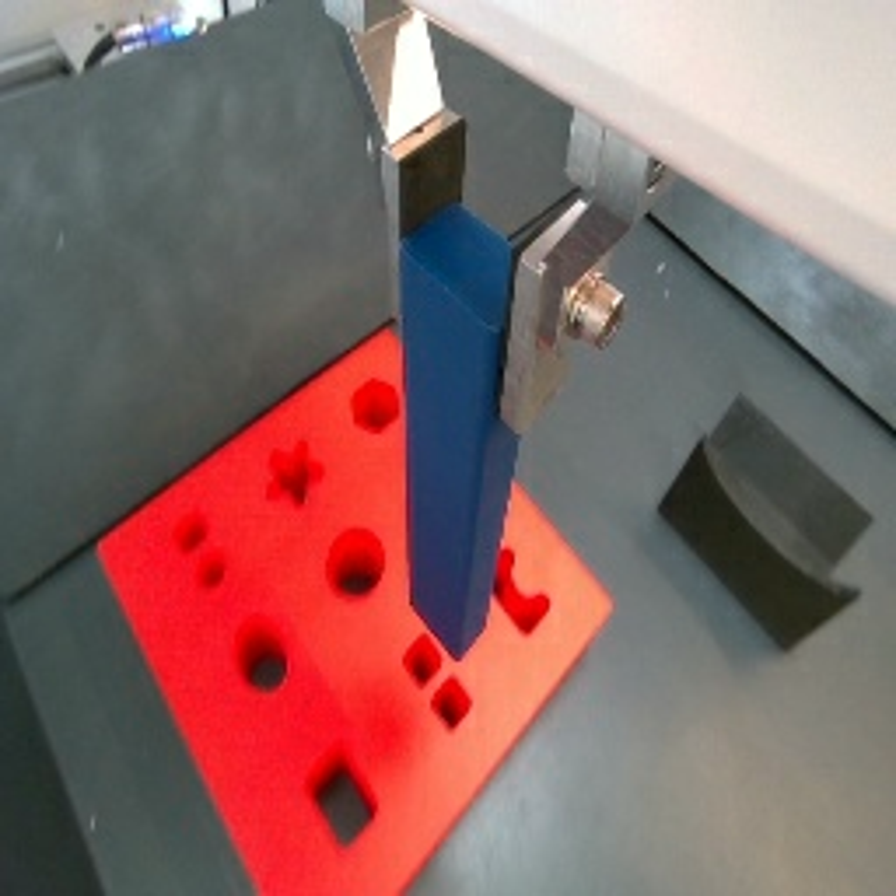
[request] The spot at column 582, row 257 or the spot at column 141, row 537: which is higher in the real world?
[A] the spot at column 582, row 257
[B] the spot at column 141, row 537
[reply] [A] the spot at column 582, row 257
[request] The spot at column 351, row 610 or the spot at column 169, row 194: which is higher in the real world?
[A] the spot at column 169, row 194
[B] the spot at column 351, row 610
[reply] [A] the spot at column 169, row 194
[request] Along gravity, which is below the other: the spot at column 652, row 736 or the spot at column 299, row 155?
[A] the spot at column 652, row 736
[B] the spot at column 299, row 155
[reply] [A] the spot at column 652, row 736
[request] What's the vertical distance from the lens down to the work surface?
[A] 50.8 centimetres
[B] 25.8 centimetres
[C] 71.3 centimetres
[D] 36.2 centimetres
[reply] [D] 36.2 centimetres
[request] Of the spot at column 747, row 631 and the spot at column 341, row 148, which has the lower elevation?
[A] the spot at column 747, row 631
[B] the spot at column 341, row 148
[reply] [A] the spot at column 747, row 631
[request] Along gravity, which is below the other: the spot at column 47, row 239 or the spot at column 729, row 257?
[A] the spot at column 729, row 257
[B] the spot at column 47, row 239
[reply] [A] the spot at column 729, row 257
